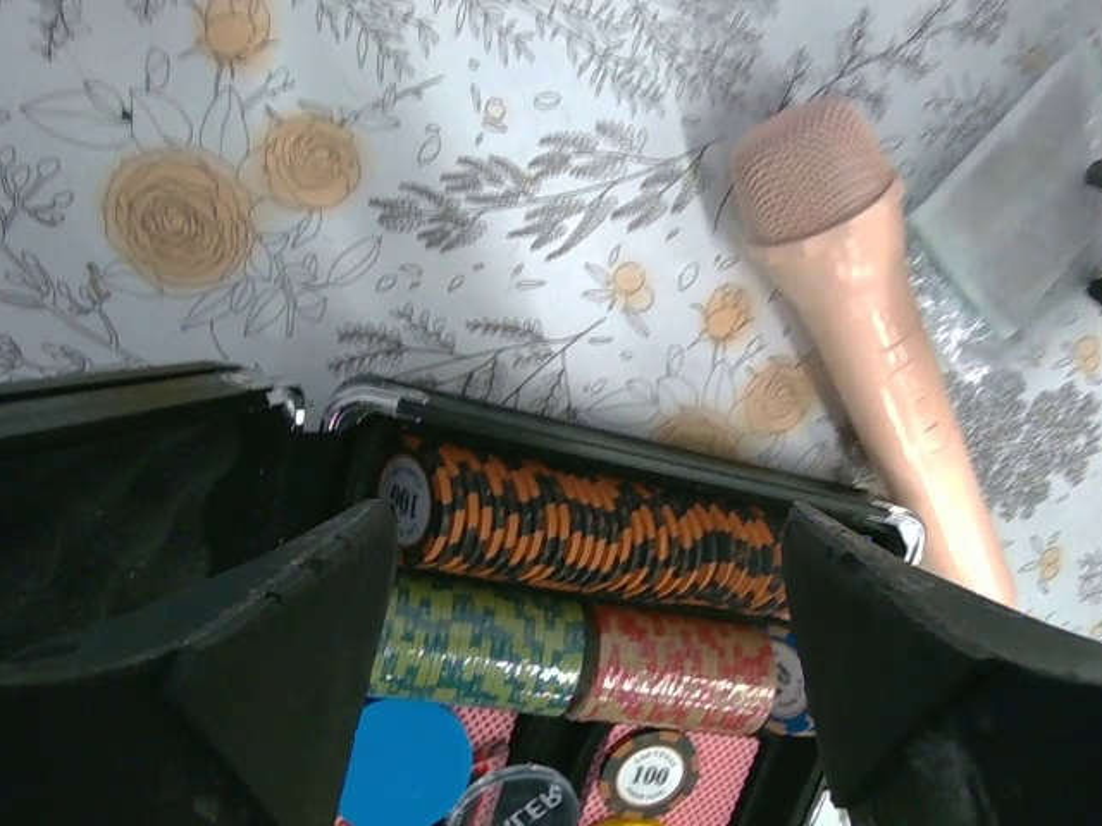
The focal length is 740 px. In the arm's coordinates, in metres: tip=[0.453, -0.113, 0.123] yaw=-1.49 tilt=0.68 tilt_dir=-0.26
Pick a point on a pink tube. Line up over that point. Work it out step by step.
Pink tube: at (868, 327)
Spot straight below the gripper: (520, 424)
Error right in the image ≈ 0.111 m
Error up in the image ≈ 0.027 m
Image right, in the arm's axes = (cos(yaw), sin(yaw)) = (cos(-1.49), sin(-1.49)) = (0.081, -0.997)
Image up, in the arm's axes = (-sin(yaw), cos(yaw)) = (0.997, 0.081)
Move = error right × image right + error up × image up = 0.111 × (0.081, -0.997) + 0.027 × (0.997, 0.081) = (0.036, -0.108) m
Goal = tip + move = (0.453, -0.113) + (0.036, -0.108) = (0.489, -0.221) m
Distance to move = √(0.036² + (-0.108)²) = 0.114 m
Already lined up (within 0.02 m)? 0.114 ≥ 0.02, so no
